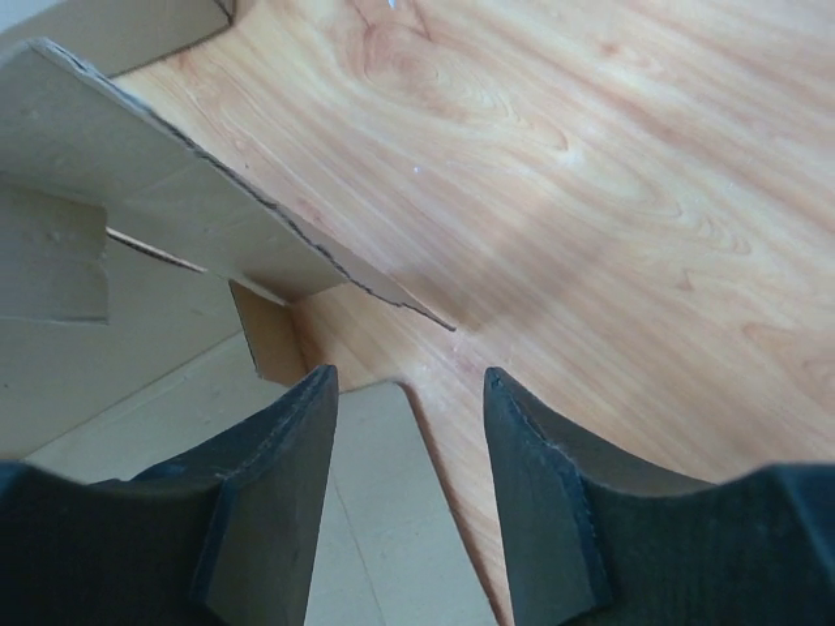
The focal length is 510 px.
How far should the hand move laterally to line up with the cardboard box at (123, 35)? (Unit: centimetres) left 20 cm
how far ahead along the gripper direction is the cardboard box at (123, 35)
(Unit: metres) 0.30 m
